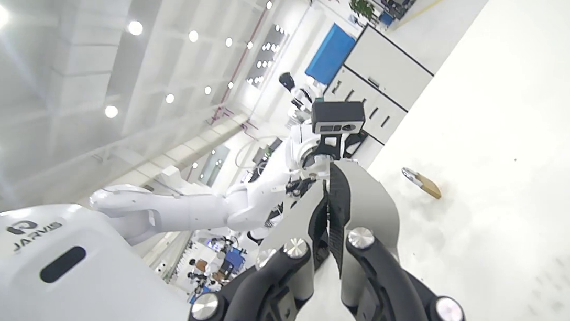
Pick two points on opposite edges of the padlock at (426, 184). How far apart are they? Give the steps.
Actual size ≈ 6.7 cm
Opposite edges: (402, 168), (441, 195)
Apparent size = √((441 - 402)² + (195 - 168)²) = 47 px
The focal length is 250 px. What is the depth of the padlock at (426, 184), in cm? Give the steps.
Distance from the camera = focal length × actual size / apparent size = 250 × 6.7 / 47 = 35.6 cm
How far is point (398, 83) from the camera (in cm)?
225.4
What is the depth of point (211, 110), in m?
6.299
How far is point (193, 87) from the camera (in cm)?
537.0
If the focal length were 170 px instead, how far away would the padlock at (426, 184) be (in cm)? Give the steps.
Distance from the camera = focal length × actual size / apparent size = 170 × 6.7 / 47 = 24.2 cm
